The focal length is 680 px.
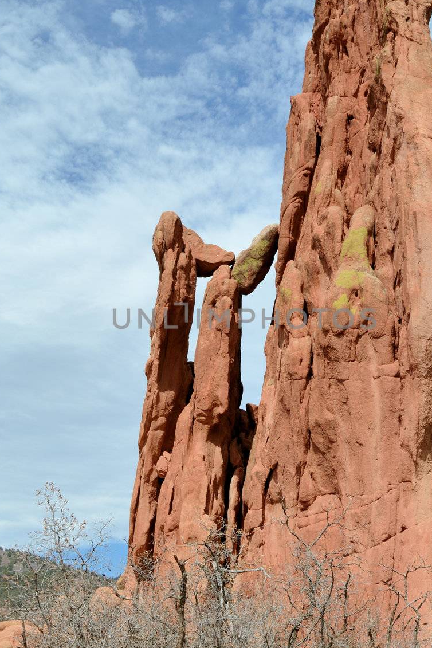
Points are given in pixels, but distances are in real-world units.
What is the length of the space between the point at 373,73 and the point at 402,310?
27.5 feet

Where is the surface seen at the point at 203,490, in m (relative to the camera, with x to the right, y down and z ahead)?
(-0.43, 5.69, 23.42)

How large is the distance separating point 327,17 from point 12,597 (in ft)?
74.5

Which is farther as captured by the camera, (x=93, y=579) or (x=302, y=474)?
(x=302, y=474)

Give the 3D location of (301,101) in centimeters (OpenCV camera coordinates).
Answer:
(321, -839, 2551)

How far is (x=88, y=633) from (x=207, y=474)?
12.9 metres

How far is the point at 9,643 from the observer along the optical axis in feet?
60.3

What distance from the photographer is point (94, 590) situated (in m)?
14.0

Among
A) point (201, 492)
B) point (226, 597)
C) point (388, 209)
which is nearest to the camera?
point (226, 597)

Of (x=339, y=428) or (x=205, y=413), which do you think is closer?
(x=339, y=428)

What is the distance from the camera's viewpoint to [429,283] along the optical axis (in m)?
16.8

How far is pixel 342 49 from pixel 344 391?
44.8 feet

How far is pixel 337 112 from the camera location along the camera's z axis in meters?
23.1

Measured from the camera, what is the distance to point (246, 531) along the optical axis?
71.1 ft

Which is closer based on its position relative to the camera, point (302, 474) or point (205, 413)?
point (302, 474)

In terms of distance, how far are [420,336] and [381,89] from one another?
831cm

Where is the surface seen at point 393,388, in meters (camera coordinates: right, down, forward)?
(4.48, 1.62, 17.06)

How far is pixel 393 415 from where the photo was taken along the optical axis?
16.9 meters

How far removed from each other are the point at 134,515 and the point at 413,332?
1385cm

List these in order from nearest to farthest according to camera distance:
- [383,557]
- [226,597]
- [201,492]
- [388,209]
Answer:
1. [226,597]
2. [383,557]
3. [388,209]
4. [201,492]

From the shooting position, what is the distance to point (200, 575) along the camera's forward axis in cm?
1841

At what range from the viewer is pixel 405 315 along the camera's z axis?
17263mm

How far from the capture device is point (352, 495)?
1706 centimetres
